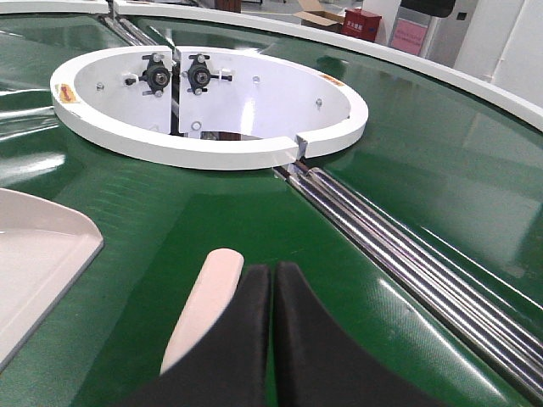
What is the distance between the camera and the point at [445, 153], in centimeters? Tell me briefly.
The camera sees the point at [445, 153] at a depth of 86.6 cm.

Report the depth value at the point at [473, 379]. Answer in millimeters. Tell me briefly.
In this image, the depth of the point at [473, 379] is roughly 403 mm.

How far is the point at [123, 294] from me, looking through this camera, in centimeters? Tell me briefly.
Seen from the camera, the point at [123, 294] lies at a depth of 42.5 cm.

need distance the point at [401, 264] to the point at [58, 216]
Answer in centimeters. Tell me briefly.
The estimated distance from the point at [58, 216] to the point at [401, 264] is 41.4 cm.

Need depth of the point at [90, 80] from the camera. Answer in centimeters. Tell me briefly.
The depth of the point at [90, 80] is 87.3 cm.

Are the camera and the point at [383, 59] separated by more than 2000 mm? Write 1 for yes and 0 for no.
0

